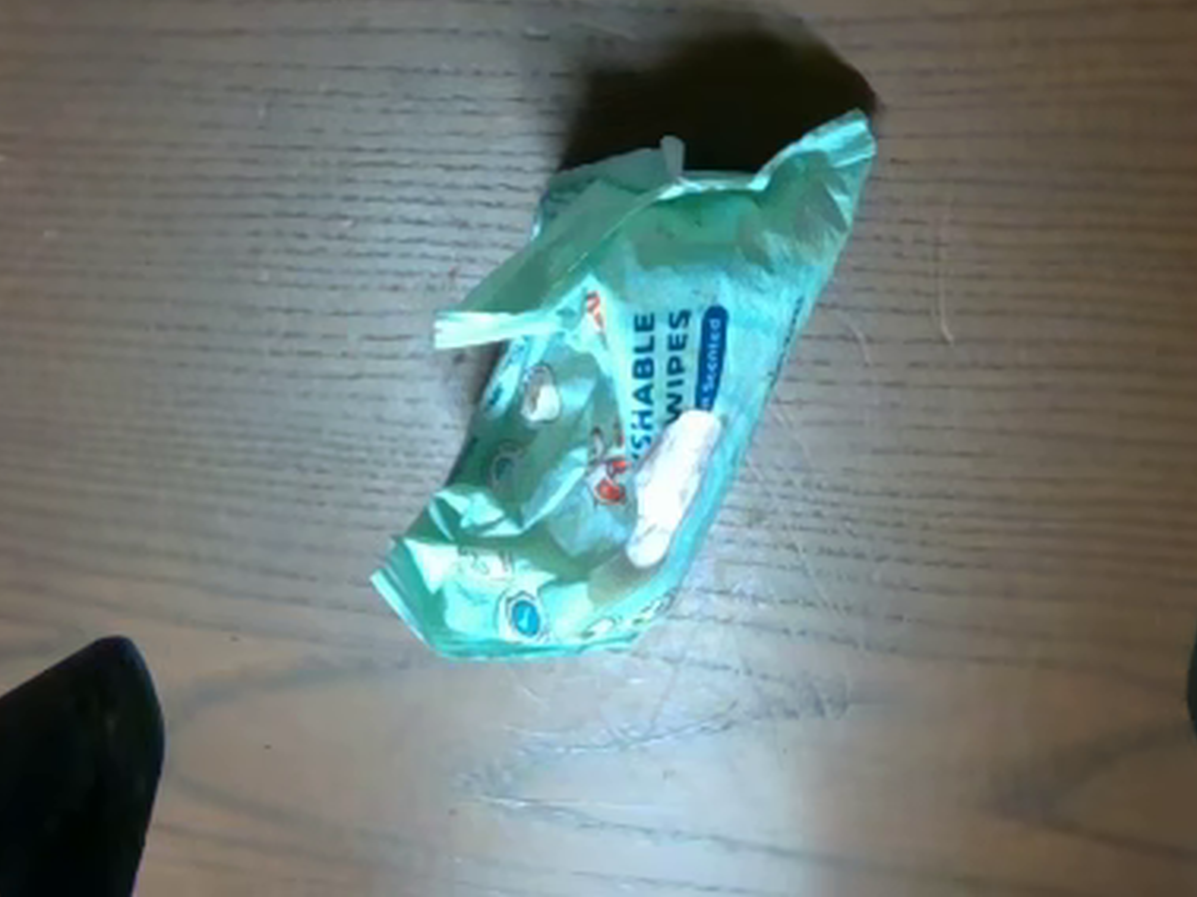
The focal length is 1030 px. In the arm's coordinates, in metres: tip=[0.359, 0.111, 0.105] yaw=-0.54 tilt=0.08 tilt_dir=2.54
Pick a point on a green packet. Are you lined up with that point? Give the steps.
Green packet: pixel (645, 301)
Going straight down, the gripper lands at: (680, 367)
Error right in the image ≈ -0.005 m
Error up in the image ≈ 0.011 m
Image right, in the arm's axes = (cos(yaw), sin(yaw)) = (cos(-0.54), sin(-0.54)) = (0.858, -0.514)
Image up, in the arm's axes = (-sin(yaw), cos(yaw)) = (0.514, 0.858)
Move = error right × image right + error up × image up = -0.005 × (0.858, -0.514) + 0.011 × (0.514, 0.858) = (0.001, 0.012) m
New position = tip + move = (0.359, 0.111) + (0.001, 0.012) = (0.360, 0.123) m
Length of the move = √(0.001² + 0.012²) = 0.012 m
Lined up (within 0.02 m)? 0.012 < 0.02, so yes
